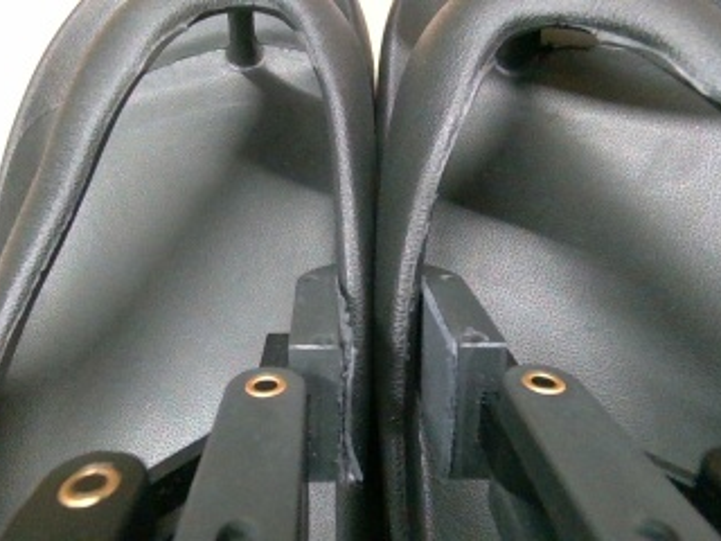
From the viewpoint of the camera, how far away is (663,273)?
0.508ft

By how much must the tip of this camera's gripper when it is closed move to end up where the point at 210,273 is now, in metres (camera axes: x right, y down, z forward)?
(-0.054, -0.005, 0.049)

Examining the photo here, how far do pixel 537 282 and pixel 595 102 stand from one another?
73mm

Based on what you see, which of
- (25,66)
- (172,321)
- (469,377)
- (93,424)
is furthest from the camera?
(25,66)

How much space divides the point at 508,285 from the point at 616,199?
52 mm

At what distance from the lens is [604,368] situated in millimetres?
137

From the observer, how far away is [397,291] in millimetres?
90

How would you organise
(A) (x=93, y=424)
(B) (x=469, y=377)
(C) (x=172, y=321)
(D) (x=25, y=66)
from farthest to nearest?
1. (D) (x=25, y=66)
2. (C) (x=172, y=321)
3. (A) (x=93, y=424)
4. (B) (x=469, y=377)

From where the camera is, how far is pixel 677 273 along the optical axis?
0.508 ft

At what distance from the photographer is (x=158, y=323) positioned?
15.4 cm

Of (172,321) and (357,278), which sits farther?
(172,321)

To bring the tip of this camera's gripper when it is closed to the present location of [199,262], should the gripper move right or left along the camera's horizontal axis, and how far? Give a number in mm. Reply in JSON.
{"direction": "left", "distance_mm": 58}

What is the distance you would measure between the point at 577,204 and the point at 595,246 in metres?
0.02

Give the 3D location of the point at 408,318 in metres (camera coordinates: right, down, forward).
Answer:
(0.009, 0.009, 0.089)

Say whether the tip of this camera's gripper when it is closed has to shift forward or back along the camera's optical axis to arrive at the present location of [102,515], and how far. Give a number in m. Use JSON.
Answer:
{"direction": "back", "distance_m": 0.064}

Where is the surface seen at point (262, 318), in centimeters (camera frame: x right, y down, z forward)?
(-3.1, 1.5, 15.2)

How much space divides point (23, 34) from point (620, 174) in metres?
0.26

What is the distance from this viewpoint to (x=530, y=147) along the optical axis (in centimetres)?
17.0

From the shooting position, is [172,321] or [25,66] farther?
[25,66]

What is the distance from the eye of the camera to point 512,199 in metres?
0.17

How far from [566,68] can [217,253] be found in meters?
0.14

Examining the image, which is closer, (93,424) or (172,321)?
(93,424)

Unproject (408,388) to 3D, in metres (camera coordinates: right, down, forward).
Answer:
(0.009, 0.021, 0.090)

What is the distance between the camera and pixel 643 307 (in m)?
0.15

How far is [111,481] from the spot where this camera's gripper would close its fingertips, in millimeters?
69

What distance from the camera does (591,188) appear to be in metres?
0.17
